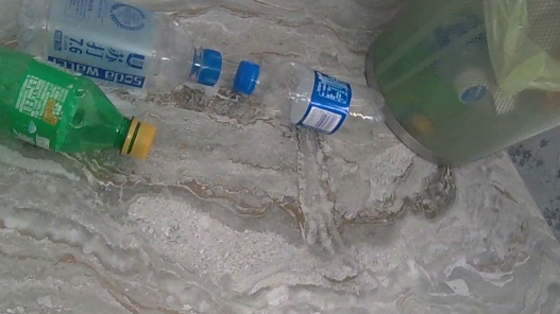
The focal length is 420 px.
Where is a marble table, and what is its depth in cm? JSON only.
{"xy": [244, 276], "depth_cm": 36.8}
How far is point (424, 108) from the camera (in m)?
0.47
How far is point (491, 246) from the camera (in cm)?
52.7
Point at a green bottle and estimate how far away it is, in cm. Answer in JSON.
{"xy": [26, 98], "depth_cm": 27.9}
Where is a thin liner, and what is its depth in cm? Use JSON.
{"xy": [520, 20], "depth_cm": 34.1}
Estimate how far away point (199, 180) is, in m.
0.38
